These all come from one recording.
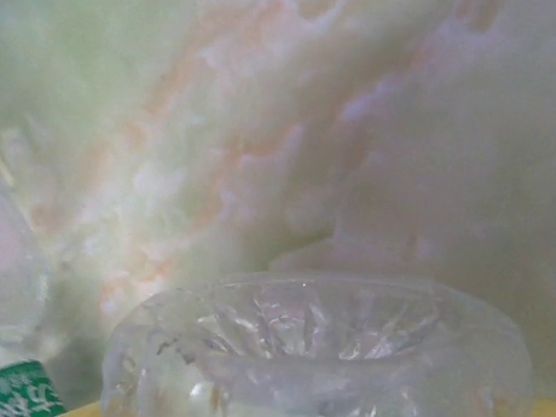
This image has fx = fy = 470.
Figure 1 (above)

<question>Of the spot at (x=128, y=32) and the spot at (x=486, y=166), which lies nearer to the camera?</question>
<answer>Between the spot at (x=128, y=32) and the spot at (x=486, y=166), the lens is nearest to the spot at (x=486, y=166).</answer>
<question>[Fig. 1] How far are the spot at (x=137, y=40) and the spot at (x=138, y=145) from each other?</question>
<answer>Measured point to point, the spot at (x=137, y=40) and the spot at (x=138, y=145) are 1.2 inches apart.</answer>
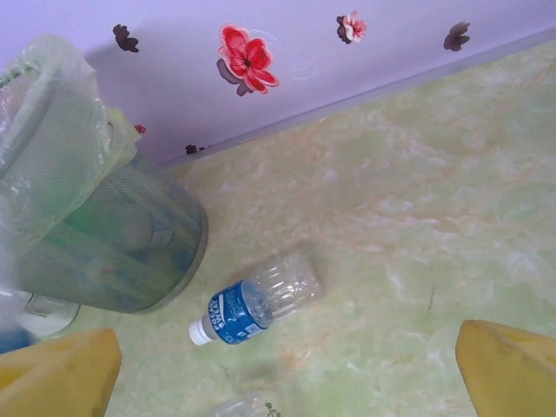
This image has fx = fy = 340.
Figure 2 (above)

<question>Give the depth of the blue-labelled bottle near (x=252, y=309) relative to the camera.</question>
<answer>From the viewpoint of this photo, the blue-labelled bottle near (x=252, y=309) is 14.4 inches away.</answer>
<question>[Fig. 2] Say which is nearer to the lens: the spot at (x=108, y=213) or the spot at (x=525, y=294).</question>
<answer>The spot at (x=108, y=213) and the spot at (x=525, y=294) differ in depth, and the closer of them is the spot at (x=525, y=294).</answer>
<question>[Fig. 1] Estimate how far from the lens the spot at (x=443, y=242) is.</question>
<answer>The spot at (x=443, y=242) lies at roughly 4.1 inches from the camera.</answer>
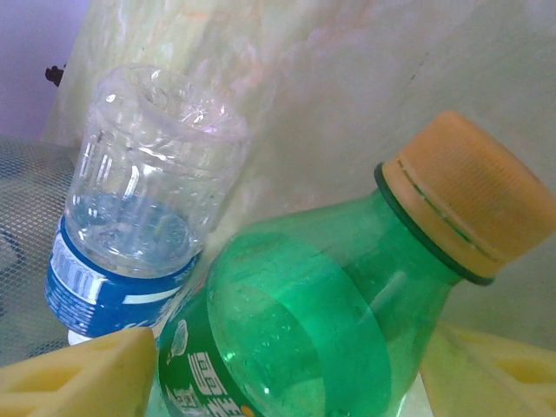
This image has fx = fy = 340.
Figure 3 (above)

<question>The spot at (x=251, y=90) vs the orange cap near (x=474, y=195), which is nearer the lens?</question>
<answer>Between the orange cap near (x=474, y=195) and the spot at (x=251, y=90), the nearer to the camera turns out to be the orange cap near (x=474, y=195).</answer>
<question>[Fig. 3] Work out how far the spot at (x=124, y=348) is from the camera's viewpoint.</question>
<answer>The spot at (x=124, y=348) appears at a camera distance of 3.1 inches.</answer>
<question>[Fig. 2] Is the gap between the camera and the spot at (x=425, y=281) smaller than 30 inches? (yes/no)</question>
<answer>Yes.</answer>
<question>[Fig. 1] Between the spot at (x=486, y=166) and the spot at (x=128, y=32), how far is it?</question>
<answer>As the crow flies, the spot at (x=128, y=32) to the spot at (x=486, y=166) is 4.2 inches.</answer>
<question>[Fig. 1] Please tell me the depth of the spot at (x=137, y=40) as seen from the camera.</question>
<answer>The spot at (x=137, y=40) appears at a camera distance of 5.6 inches.</answer>
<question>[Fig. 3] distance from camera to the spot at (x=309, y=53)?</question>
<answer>The spot at (x=309, y=53) appears at a camera distance of 5.2 inches.</answer>
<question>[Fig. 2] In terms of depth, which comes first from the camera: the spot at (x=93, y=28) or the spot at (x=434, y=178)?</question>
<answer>Of the spot at (x=93, y=28) and the spot at (x=434, y=178), the one in front from the camera's view is the spot at (x=434, y=178).</answer>
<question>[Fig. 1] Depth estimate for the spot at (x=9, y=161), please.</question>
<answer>Measured from the camera, the spot at (x=9, y=161) is 6.6 inches away.</answer>
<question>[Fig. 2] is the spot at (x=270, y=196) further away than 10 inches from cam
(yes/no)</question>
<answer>Yes.</answer>
